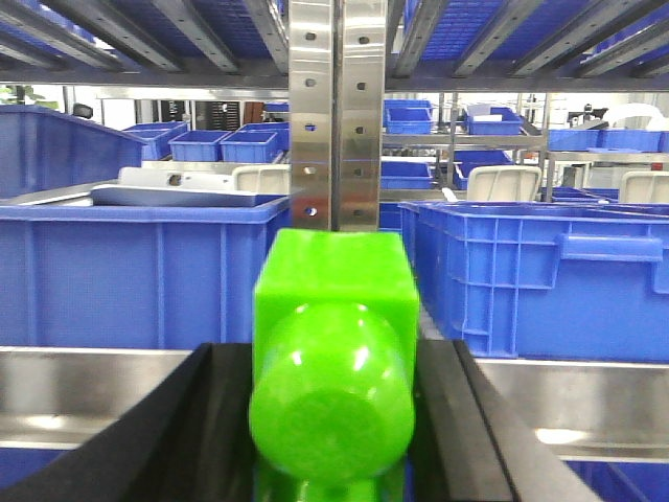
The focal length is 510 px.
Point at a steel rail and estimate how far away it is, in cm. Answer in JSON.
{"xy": [106, 397], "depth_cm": 50.2}
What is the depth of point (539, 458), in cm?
7.2
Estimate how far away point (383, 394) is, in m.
0.082
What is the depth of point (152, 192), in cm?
58.4
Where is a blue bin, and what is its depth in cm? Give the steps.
Pixel: (137, 272)
Edges: (143, 207), (147, 348)
Span in the image = √((147 − 143)² + (348 − 207)²) = 141 px
Physical span ≈ 14.6 cm
Depth = focal length × physical span ÷ span in the image = 510 × 14.6 ÷ 141 = 52.8 cm
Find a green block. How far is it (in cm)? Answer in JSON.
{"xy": [335, 293], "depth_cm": 9.1}
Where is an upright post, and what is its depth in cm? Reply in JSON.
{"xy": [337, 116], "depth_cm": 60.6}
